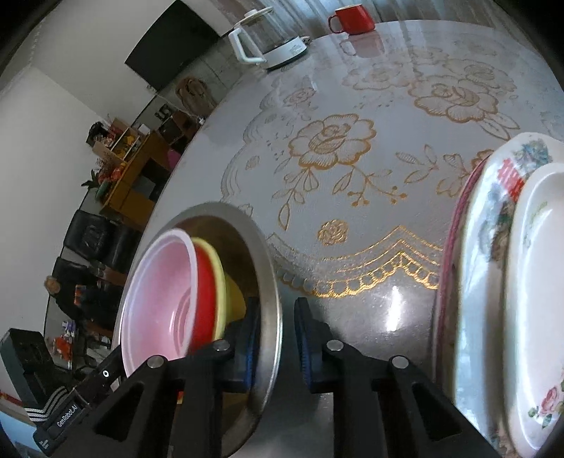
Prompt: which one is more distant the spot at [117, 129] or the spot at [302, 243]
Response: spot at [117, 129]

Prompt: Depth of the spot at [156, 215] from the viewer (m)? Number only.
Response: 0.342

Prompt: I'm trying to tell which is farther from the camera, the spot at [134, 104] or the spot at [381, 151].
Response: spot at [134, 104]

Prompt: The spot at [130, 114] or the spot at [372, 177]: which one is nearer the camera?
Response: spot at [372, 177]

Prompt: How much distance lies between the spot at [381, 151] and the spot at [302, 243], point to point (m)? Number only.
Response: 0.100

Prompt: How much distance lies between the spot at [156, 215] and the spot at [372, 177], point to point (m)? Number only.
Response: 0.349

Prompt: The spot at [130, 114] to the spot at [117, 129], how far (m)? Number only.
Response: 0.360

